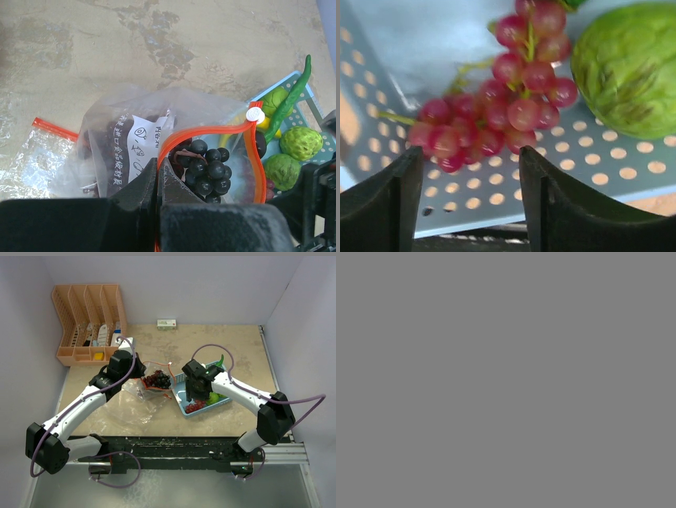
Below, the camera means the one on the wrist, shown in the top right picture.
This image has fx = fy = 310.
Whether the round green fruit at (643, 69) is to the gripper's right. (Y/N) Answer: Y
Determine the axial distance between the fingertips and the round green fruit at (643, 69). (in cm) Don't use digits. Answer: Two centimetres
